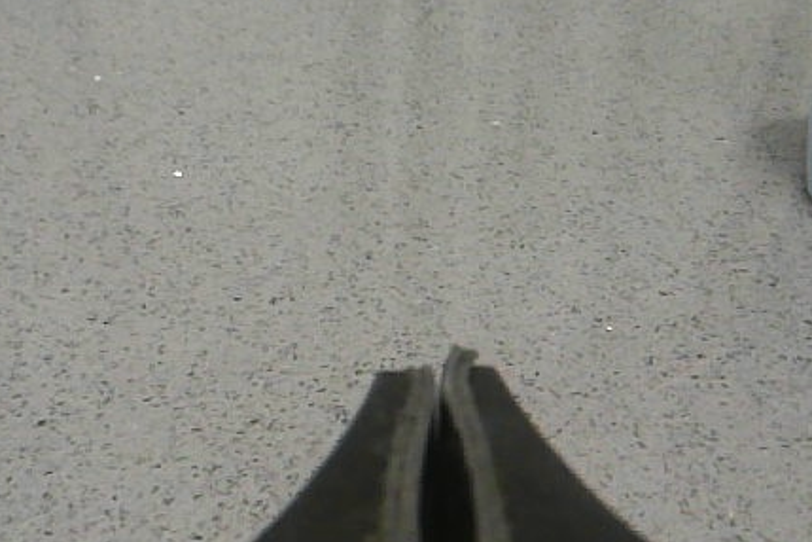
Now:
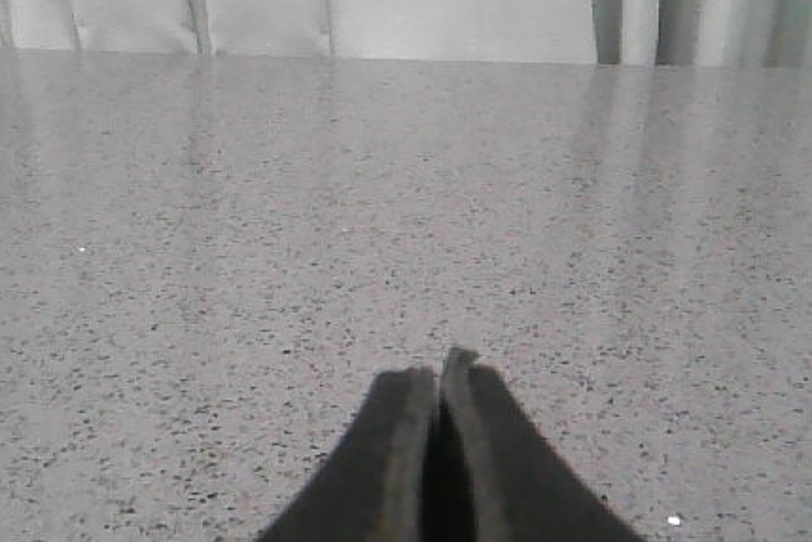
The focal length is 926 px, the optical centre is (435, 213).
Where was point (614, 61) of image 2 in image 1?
out of view
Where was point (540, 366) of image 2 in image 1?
[296, 391]
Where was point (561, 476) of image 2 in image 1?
on the gripper
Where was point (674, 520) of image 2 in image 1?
out of view
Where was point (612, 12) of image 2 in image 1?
out of view
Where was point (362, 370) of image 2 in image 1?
[119, 426]
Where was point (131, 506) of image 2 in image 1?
out of view
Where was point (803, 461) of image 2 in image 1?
hidden
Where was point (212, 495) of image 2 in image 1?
out of view
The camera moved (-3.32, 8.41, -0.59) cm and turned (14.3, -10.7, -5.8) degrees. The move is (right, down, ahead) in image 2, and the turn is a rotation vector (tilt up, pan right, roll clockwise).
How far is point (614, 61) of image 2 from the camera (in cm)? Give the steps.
In image 1: out of view, so can't triangulate
Depth by eye ≈ 69.9 cm
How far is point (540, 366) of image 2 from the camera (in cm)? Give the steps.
In image 1: (296, 391)
Lens distortion: small
With the camera's turn undone = (296, 391) rotated by (-14.3, 10.7, 5.8) degrees = (436, 637)
Disparity in y = 637 - 366 = 271 px
Pixels from centre = 637 - 213 = 424 px
Depth = (focal length · move down - pixels from centre · move ahead) / disparity = (926 · 8.41 - 424 · (-0.59)) / 271 = (7787.66 - (-250.16)) / 271 = 8037.82 / 271 = 29.7 cm
